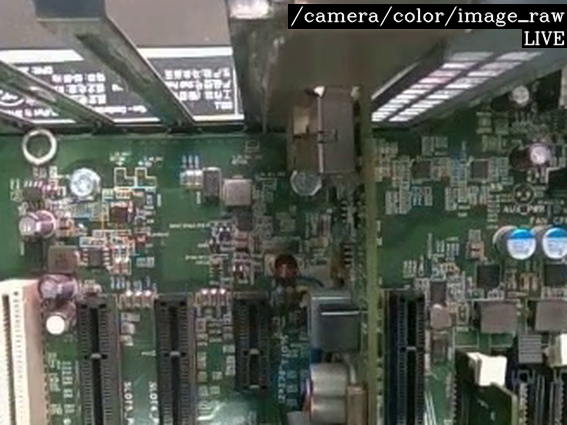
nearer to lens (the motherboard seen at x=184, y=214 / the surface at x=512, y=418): the surface at x=512, y=418
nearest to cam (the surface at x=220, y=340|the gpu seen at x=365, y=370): the gpu seen at x=365, y=370
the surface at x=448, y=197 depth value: 18 centimeters
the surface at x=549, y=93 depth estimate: 17 centimeters
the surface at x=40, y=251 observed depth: 18 centimeters
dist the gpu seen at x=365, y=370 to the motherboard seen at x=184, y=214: 8 centimeters
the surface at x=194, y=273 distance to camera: 18 centimeters
